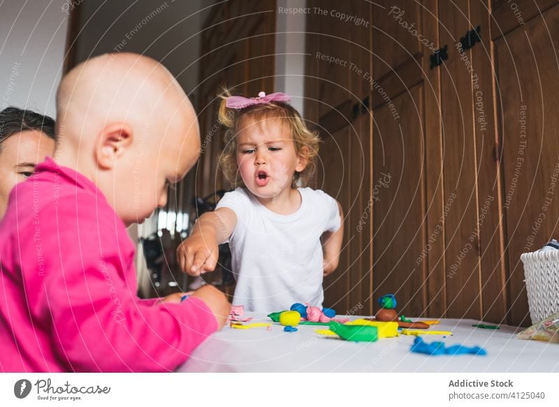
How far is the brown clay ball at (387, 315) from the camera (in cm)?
58.7
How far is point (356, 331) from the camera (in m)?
0.45
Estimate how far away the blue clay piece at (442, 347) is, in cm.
42.4
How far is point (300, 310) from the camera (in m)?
0.64
